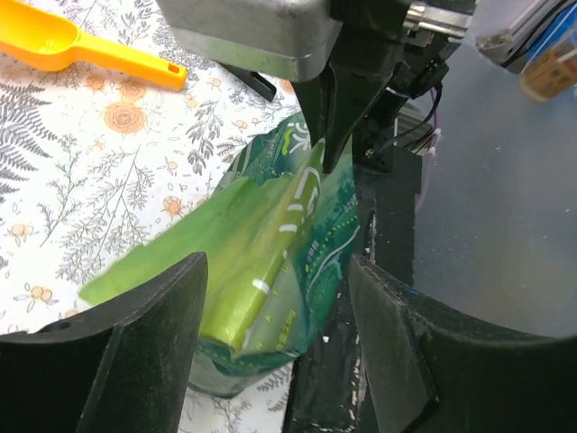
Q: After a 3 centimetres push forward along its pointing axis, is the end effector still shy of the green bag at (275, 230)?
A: No
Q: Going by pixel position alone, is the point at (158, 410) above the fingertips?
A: No
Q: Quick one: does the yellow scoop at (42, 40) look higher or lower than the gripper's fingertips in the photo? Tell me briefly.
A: In the photo, the yellow scoop at (42, 40) appears higher than the gripper's fingertips.
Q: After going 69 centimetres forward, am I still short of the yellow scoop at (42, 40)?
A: No
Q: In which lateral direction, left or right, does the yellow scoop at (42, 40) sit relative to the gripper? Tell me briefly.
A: Left!
